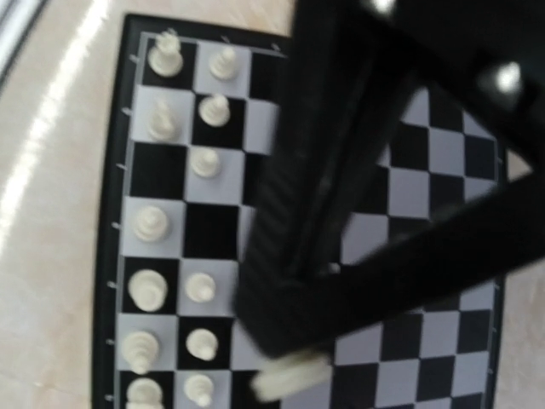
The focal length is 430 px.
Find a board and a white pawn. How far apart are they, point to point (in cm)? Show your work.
Board: at (428, 358), depth ≈ 27.6 cm
White pawn: at (215, 112), depth ≈ 24.1 cm
Offset across the image ≈ 20.9 cm
Depth offset = 27.6 − 24.1 = 3.5 cm
Distance = √(offset across the image² + depth offset²) = √(20.9² + 3.5²) = 21.2 cm
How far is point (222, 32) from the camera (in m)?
0.250
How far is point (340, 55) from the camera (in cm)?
6.4
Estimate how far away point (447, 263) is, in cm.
5.4
